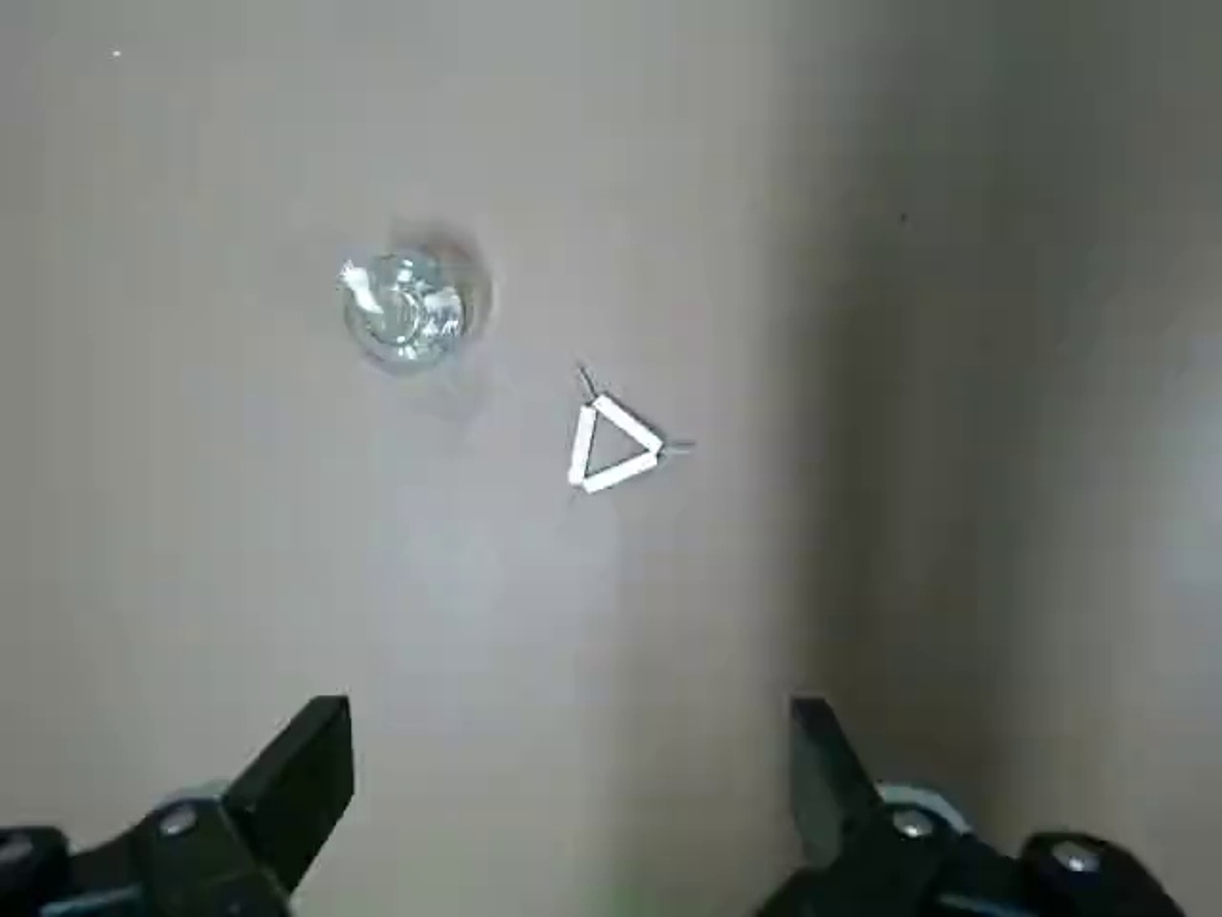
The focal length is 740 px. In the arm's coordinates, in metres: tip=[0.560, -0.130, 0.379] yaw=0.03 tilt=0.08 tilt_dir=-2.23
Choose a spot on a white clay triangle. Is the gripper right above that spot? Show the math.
White clay triangle: at (611, 447)
Going straight down, the gripper lands at: (640, 438)
Error right in the picture ≈ -0.020 m
Error up in the picture ≈ -0.007 m
Picture right, in the arm's axes = (cos(yaw), sin(yaw)) = (cos(0.03), sin(0.03)) = (1.000, 0.030)
Picture up, in the arm's axes = (-sin(yaw), cos(yaw)) = (-0.030, 1.000)
Move = error right · picture right + error up · picture up = -0.020 · (1.000, 0.030) + (-0.007) · (-0.030, 1.000) = (-0.020, -0.008) m
Target = tip + move = (0.560, -0.130) + (-0.020, -0.008) = (0.540, -0.138) m
Length of the move = √((-0.020)² + (-0.008)²) = 0.022 m
Lined up (within 0.02 m)? 0.022 ≥ 0.02, so no
